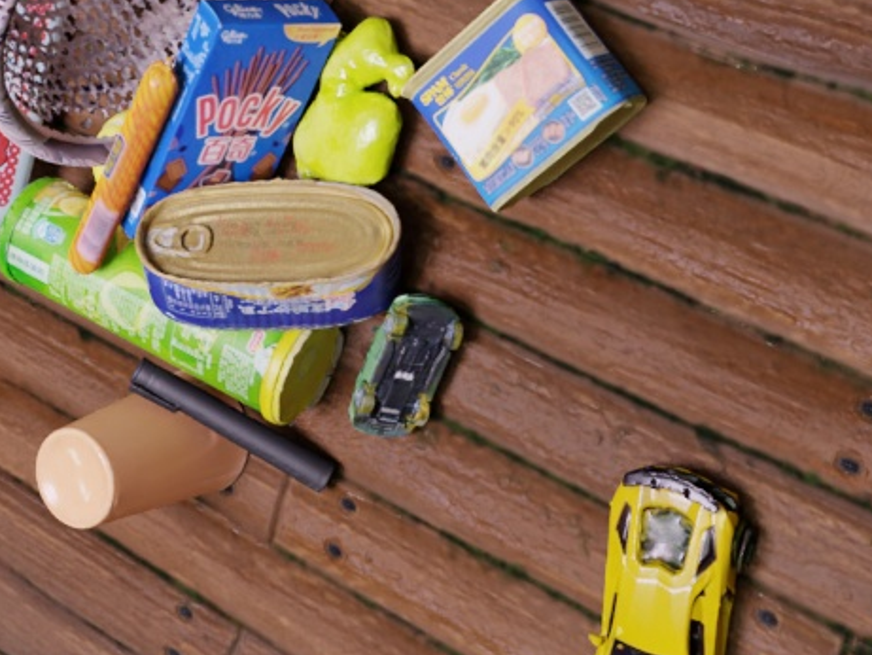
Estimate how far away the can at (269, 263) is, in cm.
97.5
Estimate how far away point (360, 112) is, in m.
0.970
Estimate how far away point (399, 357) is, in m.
0.955
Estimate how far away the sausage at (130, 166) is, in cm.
98.0
